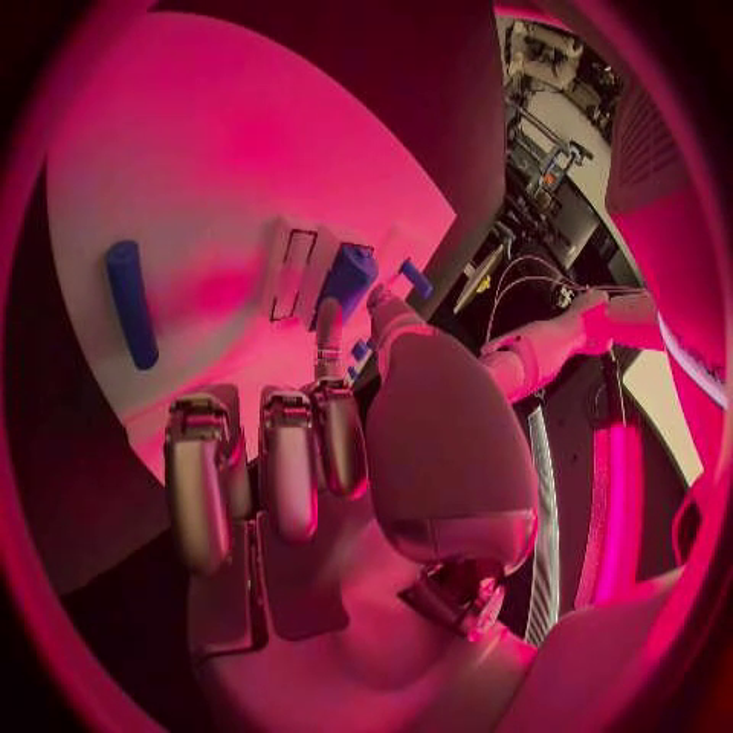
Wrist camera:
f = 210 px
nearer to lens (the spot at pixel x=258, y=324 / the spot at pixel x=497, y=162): The spot at pixel x=258, y=324.
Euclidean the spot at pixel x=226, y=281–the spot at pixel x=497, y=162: 0.416 meters.
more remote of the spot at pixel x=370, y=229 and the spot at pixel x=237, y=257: The spot at pixel x=370, y=229.
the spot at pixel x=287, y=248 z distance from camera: 0.103 meters.
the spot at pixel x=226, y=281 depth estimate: 0.099 meters.
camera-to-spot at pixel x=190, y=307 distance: 0.088 meters.
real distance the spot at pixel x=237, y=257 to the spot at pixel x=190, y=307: 0.035 meters.
